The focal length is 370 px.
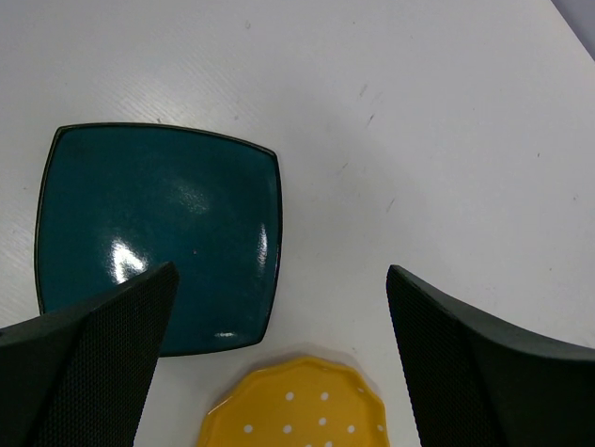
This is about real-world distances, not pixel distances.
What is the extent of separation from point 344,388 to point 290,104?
0.279 m

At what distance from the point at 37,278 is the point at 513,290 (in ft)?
1.570

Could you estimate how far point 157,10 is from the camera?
11.94 inches

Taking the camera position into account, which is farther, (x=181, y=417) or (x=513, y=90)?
(x=513, y=90)

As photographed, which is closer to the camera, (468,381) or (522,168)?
(468,381)

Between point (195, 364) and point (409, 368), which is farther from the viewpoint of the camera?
point (195, 364)

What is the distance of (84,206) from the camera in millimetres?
281

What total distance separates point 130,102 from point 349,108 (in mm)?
197

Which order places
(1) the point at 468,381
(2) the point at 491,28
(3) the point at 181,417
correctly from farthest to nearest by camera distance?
(2) the point at 491,28 > (3) the point at 181,417 > (1) the point at 468,381

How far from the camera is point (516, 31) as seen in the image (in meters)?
0.412

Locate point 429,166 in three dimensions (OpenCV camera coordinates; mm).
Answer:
(138, -60, 387)

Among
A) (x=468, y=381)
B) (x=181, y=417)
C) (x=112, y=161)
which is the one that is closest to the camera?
(x=468, y=381)

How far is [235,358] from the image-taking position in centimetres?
33.7

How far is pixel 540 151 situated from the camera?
0.430 meters

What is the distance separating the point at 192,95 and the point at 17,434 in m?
0.290

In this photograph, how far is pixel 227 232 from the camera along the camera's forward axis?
316 mm

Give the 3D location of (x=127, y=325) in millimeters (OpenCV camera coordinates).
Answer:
(-50, 30, 107)

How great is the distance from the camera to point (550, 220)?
0.440 meters

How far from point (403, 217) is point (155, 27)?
0.288 metres

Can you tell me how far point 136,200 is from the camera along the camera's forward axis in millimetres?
292

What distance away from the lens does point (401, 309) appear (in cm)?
12.8

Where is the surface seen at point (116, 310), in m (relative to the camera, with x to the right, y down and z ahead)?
(-0.050, 0.024, 0.101)

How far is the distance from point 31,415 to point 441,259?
1.269 ft
